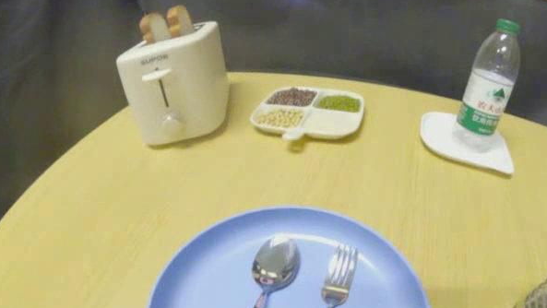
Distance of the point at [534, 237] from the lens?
0.232 m
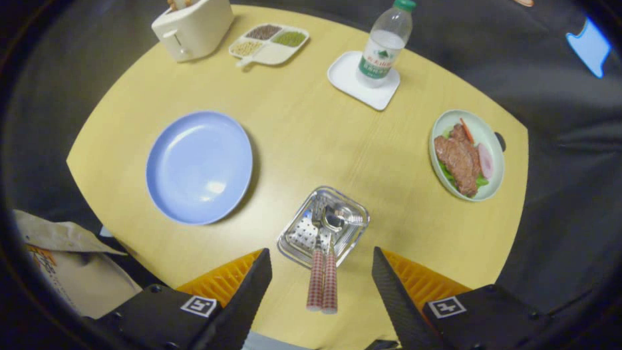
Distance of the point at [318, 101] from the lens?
0.388 m
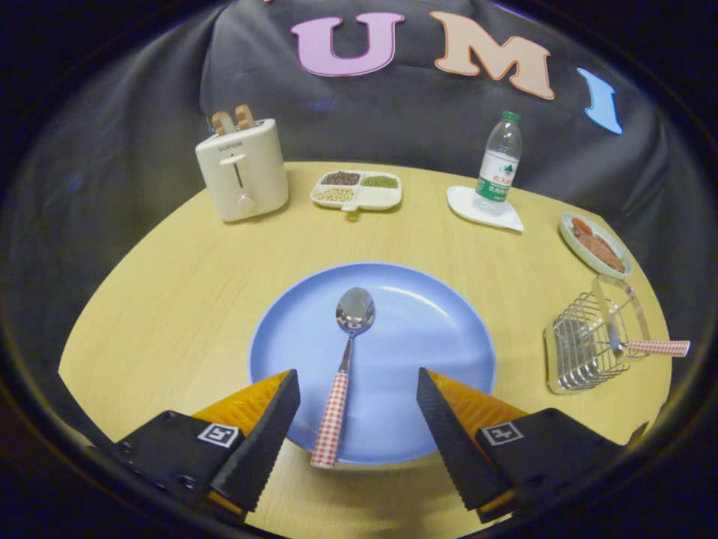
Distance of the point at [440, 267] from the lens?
0.307 m
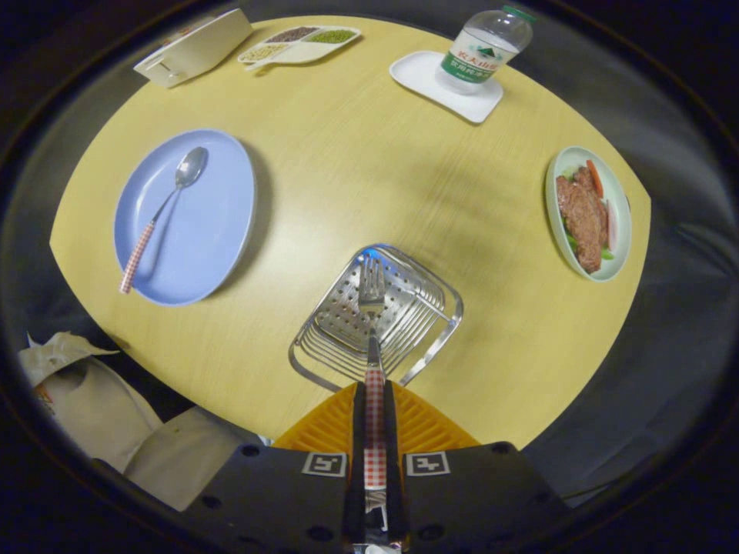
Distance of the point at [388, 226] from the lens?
0.249 m
